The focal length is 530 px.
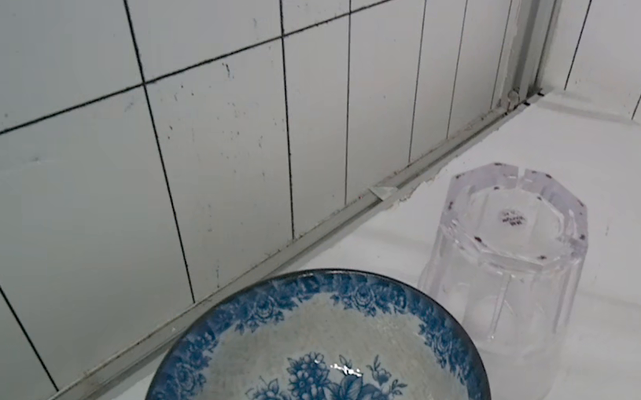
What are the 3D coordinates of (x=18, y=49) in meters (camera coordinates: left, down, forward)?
(0.114, -0.053, 0.252)

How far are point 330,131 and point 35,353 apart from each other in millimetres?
207

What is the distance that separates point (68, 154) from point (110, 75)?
0.039 metres

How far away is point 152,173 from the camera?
308mm

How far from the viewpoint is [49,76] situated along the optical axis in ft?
0.862

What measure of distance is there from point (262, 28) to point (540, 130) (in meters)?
0.248

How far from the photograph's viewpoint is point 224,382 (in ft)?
0.741

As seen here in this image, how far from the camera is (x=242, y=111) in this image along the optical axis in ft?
1.087

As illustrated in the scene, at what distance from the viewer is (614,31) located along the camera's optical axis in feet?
1.536

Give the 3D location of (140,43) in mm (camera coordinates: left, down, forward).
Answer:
(78, -66, 283)

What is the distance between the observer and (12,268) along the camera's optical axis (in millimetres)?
277

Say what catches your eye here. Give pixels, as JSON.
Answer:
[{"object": "upturned clear glass", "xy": [513, 281]}]

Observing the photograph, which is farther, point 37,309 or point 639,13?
point 639,13

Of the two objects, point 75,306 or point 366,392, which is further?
point 75,306

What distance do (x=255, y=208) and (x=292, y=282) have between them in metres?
0.133

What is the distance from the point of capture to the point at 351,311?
0.777 ft

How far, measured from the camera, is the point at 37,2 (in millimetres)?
251

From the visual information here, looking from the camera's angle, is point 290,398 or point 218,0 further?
point 218,0
